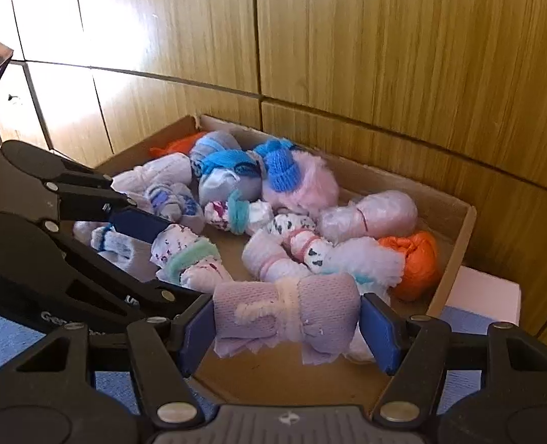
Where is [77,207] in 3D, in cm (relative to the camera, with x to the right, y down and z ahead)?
(-9.6, -0.7, 16.8)

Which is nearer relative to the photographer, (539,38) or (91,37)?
(539,38)

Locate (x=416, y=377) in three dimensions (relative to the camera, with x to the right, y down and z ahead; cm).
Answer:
(2.8, 3.1, 6.6)

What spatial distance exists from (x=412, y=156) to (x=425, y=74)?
6.5 centimetres

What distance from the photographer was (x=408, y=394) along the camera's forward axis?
0.061 m

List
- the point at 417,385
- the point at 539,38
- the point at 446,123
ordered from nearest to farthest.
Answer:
the point at 417,385 → the point at 539,38 → the point at 446,123

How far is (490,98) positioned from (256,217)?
0.619 ft

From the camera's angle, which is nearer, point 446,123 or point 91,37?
point 446,123

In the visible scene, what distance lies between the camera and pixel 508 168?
236 mm

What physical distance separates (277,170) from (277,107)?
0.086 metres

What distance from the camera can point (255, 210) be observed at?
274mm

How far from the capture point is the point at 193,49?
36.7 cm

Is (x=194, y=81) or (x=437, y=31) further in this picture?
(x=194, y=81)

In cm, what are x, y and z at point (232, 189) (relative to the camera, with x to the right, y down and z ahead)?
(-3.1, -2.5, 28.4)

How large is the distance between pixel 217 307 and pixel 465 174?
0.225 meters

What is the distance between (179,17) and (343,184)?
0.252 m

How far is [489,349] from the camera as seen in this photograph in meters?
0.071

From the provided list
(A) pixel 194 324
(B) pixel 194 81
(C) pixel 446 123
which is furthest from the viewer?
(B) pixel 194 81

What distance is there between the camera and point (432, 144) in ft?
0.849

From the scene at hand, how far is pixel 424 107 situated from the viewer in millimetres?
250

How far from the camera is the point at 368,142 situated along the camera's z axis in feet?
0.954

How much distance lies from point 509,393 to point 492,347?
18 mm

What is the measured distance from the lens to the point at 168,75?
0.411 metres
